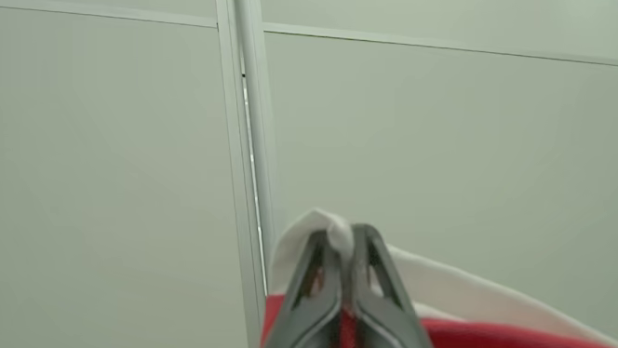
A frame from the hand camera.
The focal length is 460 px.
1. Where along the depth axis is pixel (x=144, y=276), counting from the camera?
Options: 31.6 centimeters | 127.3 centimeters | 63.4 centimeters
63.4 centimeters
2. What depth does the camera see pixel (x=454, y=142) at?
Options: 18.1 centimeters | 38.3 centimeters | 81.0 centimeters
81.0 centimeters
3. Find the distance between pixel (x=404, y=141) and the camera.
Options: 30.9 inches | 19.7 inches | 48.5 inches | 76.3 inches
30.9 inches
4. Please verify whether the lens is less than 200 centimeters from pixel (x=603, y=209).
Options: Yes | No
Yes
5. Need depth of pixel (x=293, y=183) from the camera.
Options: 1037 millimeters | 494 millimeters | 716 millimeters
716 millimeters
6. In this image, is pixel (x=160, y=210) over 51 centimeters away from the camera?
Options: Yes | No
Yes
